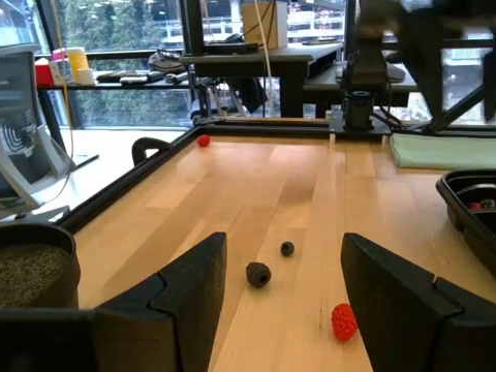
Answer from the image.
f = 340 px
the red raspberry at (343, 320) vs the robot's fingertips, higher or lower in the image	lower
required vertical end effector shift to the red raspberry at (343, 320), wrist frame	5.7 in down
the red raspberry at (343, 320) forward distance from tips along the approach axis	5.1 in
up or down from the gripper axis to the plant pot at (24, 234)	down
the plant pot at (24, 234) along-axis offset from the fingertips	5.6 in
